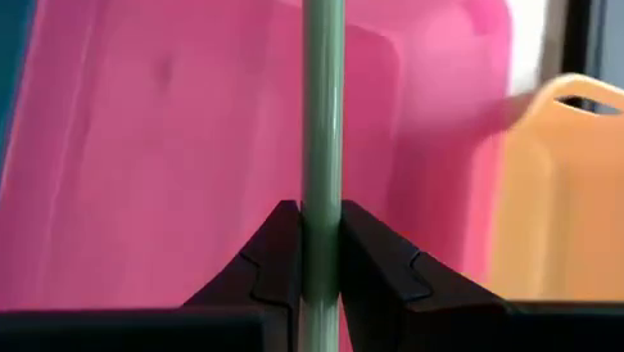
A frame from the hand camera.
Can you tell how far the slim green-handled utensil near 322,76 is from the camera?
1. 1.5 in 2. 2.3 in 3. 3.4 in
3
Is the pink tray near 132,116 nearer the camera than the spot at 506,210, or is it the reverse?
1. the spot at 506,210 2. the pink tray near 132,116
2
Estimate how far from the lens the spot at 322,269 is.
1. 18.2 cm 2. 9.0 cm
2
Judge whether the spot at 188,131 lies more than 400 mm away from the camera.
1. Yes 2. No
2
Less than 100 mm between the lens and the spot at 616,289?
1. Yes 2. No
2
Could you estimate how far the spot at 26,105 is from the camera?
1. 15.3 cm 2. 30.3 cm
1
